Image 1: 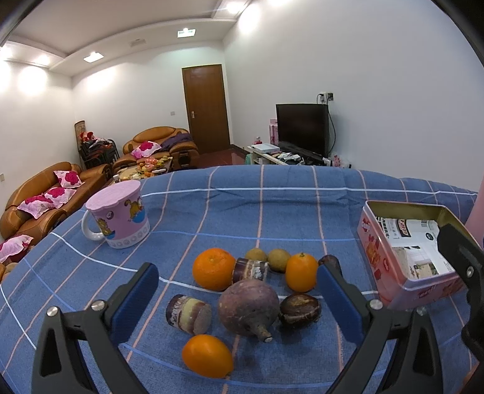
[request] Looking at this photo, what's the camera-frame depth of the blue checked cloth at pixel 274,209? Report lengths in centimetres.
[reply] The camera's distance to the blue checked cloth at pixel 274,209 comes out to 29.2 centimeters.
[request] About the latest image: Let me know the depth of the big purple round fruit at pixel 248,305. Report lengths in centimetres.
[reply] From where the picture was taken, the big purple round fruit at pixel 248,305 is about 12.1 centimeters away.
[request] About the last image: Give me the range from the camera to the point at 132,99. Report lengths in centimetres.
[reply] The point at 132,99 lies at roughly 324.9 centimeters from the camera.
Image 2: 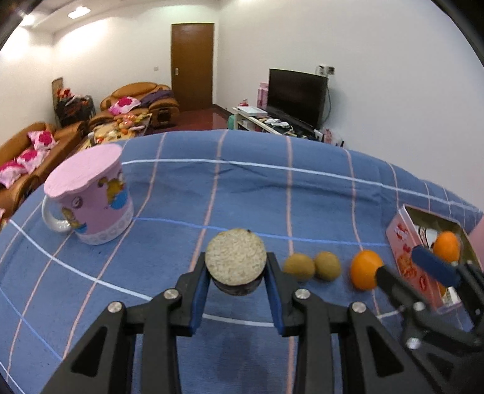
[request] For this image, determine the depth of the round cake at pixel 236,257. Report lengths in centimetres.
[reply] In camera coordinates, the round cake at pixel 236,257 has a depth of 9.8 centimeters.
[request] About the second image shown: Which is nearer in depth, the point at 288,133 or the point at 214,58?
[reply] Between the point at 288,133 and the point at 214,58, the one that comes first in depth is the point at 288,133.
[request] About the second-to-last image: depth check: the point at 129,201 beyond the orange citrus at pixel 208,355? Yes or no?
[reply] yes
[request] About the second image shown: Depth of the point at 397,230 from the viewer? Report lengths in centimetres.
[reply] The point at 397,230 appears at a camera distance of 18.1 centimeters.
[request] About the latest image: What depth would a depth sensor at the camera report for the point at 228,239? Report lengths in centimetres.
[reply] The depth of the point at 228,239 is 10.5 centimeters.
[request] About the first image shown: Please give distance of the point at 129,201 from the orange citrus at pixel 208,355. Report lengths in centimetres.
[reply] The actual distance between the point at 129,201 and the orange citrus at pixel 208,355 is close to 23.1 centimeters.
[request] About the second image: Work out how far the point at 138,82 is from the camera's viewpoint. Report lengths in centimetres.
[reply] From the look of it, the point at 138,82 is 291.8 centimeters from the camera.
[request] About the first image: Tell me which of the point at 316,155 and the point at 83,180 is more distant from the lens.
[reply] In terms of distance to the camera, between the point at 316,155 and the point at 83,180 the larger belongs to the point at 83,180.
